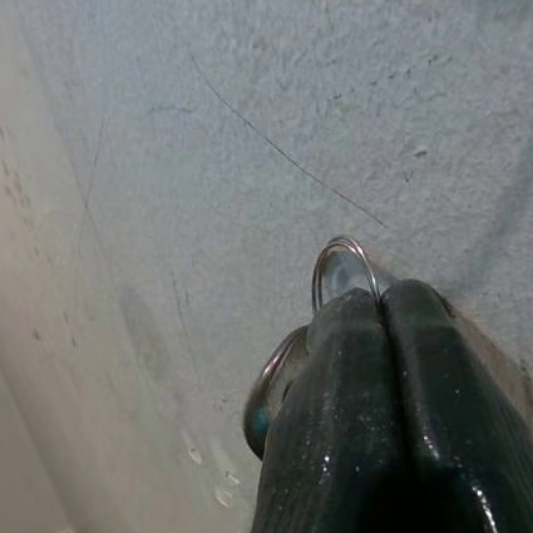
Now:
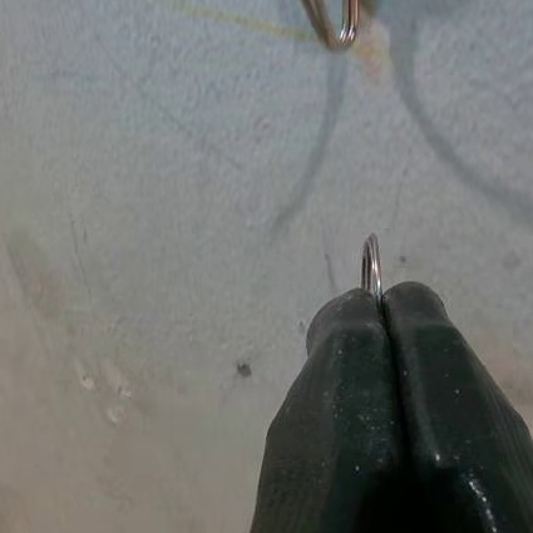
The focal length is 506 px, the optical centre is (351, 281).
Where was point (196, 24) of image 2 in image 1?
[313, 11]
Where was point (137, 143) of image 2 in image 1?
[239, 188]
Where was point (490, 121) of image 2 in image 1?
out of view
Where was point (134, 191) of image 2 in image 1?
[238, 248]
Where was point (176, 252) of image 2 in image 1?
[288, 329]
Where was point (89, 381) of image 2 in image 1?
[197, 455]
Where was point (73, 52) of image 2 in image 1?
[168, 79]
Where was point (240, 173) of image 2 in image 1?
[376, 227]
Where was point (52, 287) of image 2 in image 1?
[159, 350]
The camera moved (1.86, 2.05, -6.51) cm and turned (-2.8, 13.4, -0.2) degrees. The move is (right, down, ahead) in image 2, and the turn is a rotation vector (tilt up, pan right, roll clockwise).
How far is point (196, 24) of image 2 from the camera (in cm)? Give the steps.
Same point in image 1: (313, 11)
Lens distortion: small
Without the rotation = (313, 11) rotated by (2.8, -13.4, 0.2) degrees = (188, -36)
Shift in y = -36 - 24 = -60 px
Pixels from centre = -36 - 281 = -317 px
Depth = (focal length * move down - pixels from centre * move ahead) / shift = (506 * 2.05 - (-317) * (-6.51)) / (-60) = (1037.3 - 2063.67) / (-60) = -1026.37 / (-60) = 17.1 cm
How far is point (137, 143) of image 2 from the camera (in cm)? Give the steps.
Same point in image 1: (239, 188)
Lens distortion: small
Without the rotation = (239, 188) rotated by (2.8, -13.4, 0.2) degrees = (104, 152)
Shift in x = 104 - 137 = -33 px
Pixels from centre = 104 - 351 = -247 px
Depth = (focal length * move right - pixels from centre * move ahead) / shift = (506 * 1.86 - (-247) * (-6.51)) / (-33) = (941.16 - 1607.97) / (-33) = -666.81 / (-33) = 20.2 cm
